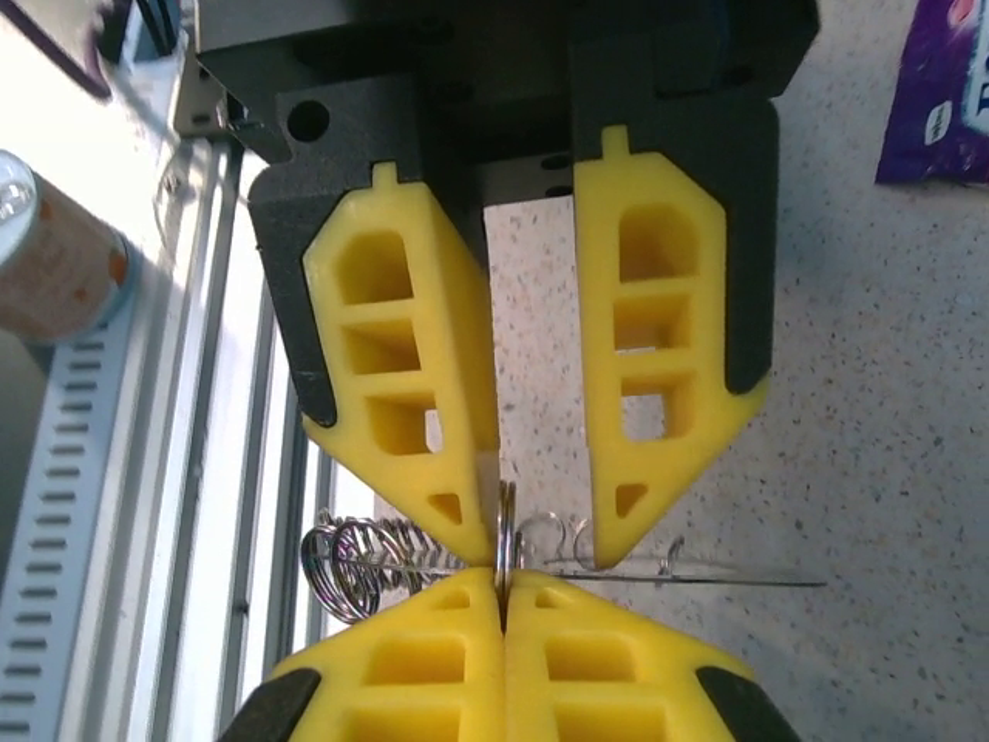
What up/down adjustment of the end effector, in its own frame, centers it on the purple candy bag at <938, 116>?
Move 5.7 cm up.

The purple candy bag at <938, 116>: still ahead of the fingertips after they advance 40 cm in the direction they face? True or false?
False

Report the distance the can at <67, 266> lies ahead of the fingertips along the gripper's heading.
About 20.4 cm, forward only.

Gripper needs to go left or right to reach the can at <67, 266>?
My answer: left.

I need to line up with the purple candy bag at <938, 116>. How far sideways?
My estimate is 21.6 cm to the right.

